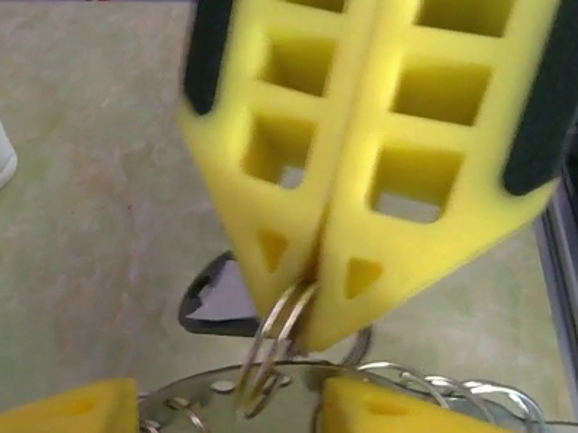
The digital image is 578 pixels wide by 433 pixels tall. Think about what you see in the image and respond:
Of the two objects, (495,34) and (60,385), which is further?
(60,385)

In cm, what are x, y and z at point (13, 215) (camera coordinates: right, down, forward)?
(-20.0, 0.0, 39.6)

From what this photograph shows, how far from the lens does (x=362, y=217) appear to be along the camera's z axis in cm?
7.8

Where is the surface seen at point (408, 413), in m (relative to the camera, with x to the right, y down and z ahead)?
(0.016, 0.027, 0.081)

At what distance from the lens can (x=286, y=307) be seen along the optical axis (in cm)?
8.4

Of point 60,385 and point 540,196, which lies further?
point 60,385

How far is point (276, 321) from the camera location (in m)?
0.084

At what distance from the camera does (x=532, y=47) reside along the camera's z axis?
69 millimetres

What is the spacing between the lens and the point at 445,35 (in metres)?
0.071

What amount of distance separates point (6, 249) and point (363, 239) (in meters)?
0.358

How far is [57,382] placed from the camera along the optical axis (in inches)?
11.94

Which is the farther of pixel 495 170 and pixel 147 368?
pixel 147 368

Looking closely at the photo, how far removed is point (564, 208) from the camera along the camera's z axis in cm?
39.3

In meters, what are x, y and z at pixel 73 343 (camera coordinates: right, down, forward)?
(-0.125, 0.074, 0.320)

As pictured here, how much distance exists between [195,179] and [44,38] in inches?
12.20

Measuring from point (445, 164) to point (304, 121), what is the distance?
19mm

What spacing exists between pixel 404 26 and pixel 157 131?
414mm

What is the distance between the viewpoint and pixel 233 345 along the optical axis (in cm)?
32.1

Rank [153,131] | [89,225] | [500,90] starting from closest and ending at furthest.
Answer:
1. [500,90]
2. [89,225]
3. [153,131]

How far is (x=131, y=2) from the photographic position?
711mm

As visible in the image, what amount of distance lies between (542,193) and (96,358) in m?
0.291

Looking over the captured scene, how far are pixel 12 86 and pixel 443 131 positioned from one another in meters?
0.545

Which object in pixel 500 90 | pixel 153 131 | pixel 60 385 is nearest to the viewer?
pixel 500 90
